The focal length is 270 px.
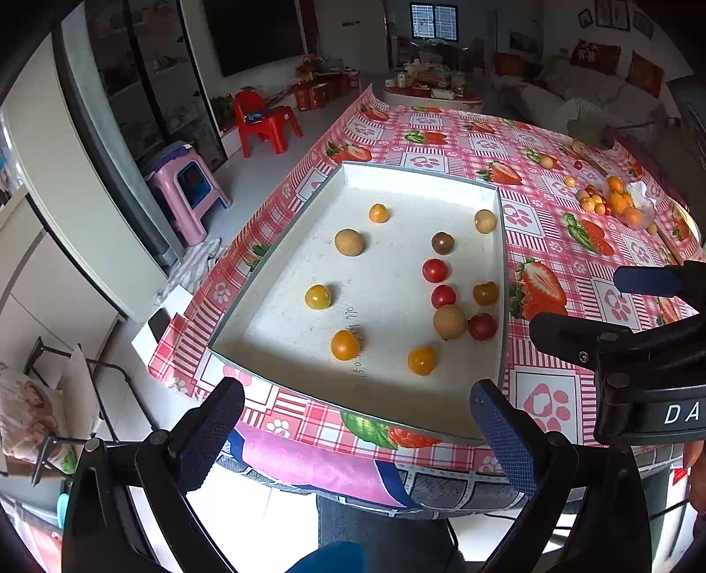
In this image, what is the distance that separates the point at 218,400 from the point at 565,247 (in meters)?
0.37

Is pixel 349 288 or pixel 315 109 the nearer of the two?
pixel 349 288

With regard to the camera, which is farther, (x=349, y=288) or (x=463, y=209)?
(x=463, y=209)

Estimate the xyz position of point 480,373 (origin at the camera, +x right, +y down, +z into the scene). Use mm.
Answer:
(95, 55, 188)

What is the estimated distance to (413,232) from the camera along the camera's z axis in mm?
283

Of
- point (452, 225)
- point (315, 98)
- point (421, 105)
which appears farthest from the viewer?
point (315, 98)

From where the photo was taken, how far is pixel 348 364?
203 millimetres

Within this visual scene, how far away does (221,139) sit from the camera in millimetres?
1583

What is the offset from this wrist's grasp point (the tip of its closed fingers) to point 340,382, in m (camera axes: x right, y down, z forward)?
(-0.011, 0.025, 0.065)

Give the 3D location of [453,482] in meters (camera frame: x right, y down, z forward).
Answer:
(0.066, 0.122, 0.145)

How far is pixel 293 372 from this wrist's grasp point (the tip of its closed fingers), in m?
0.09

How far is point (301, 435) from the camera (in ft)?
0.58

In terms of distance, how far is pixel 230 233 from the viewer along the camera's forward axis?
1234 mm

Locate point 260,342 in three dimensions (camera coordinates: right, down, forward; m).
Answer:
(-0.080, 0.035, 0.220)

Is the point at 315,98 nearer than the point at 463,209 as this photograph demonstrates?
No

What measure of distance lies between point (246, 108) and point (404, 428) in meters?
2.26

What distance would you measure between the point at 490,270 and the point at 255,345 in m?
0.23

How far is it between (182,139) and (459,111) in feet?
5.53

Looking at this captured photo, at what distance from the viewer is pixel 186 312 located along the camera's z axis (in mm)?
184

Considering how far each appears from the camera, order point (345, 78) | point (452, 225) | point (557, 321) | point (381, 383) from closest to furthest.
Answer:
point (557, 321)
point (381, 383)
point (452, 225)
point (345, 78)

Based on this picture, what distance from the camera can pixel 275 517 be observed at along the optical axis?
56.6 centimetres

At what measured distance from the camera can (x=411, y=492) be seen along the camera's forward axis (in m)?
0.15

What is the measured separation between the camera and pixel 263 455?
0.17 m

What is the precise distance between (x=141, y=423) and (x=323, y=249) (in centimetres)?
97.0

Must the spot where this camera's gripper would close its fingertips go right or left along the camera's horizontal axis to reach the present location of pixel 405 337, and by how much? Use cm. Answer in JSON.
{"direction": "right", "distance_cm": 3.9}

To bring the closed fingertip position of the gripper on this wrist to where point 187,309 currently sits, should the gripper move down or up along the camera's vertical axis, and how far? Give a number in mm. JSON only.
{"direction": "up", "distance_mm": 29}

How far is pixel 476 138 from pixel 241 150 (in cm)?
203.0
